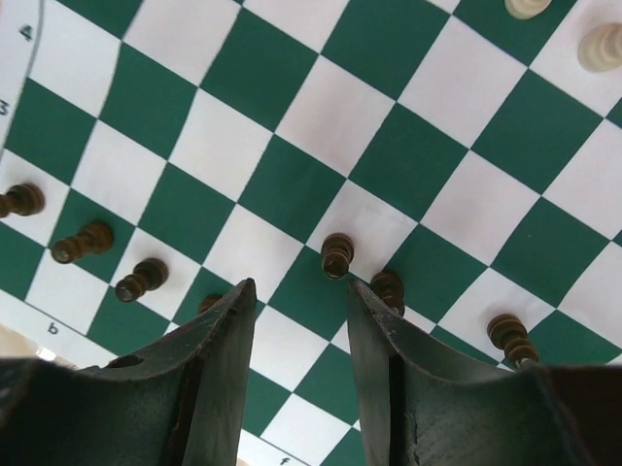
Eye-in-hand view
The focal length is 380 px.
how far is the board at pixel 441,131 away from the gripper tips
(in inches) Estimated at 3 in.
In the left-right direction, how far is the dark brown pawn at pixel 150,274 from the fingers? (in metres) 0.07 m left, roughly.
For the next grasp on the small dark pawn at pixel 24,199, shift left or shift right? Left!
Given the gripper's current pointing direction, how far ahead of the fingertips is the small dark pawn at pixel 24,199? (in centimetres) 5 cm in the pointing direction.
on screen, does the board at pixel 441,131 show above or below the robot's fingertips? The board at pixel 441,131 appears above the robot's fingertips in the camera image.
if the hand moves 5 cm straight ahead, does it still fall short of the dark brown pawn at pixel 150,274 No
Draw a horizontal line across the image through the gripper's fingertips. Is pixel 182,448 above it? No.
